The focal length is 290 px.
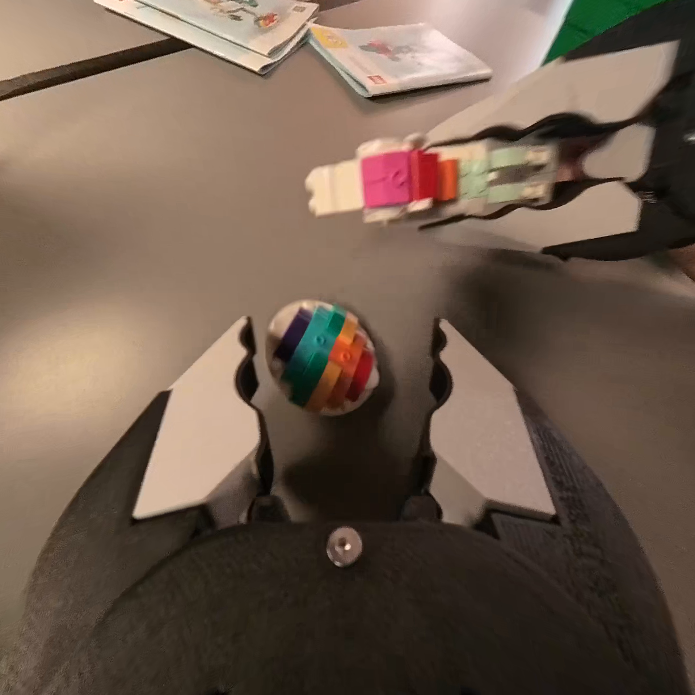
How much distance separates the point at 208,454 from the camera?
6.9 centimetres

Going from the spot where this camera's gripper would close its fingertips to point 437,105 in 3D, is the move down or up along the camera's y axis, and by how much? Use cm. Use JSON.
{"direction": "up", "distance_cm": 22.9}

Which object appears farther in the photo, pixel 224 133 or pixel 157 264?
pixel 224 133

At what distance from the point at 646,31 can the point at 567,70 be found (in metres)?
0.03

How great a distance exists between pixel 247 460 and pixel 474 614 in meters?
0.05

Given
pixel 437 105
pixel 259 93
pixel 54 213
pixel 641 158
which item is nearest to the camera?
pixel 641 158

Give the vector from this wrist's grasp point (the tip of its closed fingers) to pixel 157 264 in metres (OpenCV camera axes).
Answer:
(-0.115, -0.035, 0.025)

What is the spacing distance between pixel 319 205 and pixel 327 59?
0.30 m

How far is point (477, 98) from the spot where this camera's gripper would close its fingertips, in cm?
32.9

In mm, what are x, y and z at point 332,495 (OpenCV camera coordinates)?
(-7, 71, 140)

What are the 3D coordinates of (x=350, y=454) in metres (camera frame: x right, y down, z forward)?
(0.002, 0.054, 0.149)

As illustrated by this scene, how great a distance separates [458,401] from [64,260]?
0.734 feet

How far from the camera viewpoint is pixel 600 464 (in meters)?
0.17

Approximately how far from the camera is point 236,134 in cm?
23.4

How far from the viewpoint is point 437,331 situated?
127 mm

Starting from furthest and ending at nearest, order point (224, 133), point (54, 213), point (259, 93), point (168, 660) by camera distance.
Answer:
point (259, 93) → point (224, 133) → point (54, 213) → point (168, 660)

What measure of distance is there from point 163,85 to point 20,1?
17.0cm

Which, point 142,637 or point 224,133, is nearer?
point 142,637

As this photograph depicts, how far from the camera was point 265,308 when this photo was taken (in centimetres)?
17.6

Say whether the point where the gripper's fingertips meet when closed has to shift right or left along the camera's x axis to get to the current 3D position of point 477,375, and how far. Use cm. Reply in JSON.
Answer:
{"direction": "right", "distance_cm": 4.2}

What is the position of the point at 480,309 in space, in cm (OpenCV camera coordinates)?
(9.1, -2.6, 19.8)

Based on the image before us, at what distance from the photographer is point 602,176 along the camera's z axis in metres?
0.15

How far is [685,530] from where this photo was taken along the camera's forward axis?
6.15 inches

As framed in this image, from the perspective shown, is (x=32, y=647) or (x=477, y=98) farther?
(x=477, y=98)

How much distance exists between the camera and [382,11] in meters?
0.36

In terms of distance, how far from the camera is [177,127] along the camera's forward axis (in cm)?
22.8

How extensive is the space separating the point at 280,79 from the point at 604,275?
0.33 m
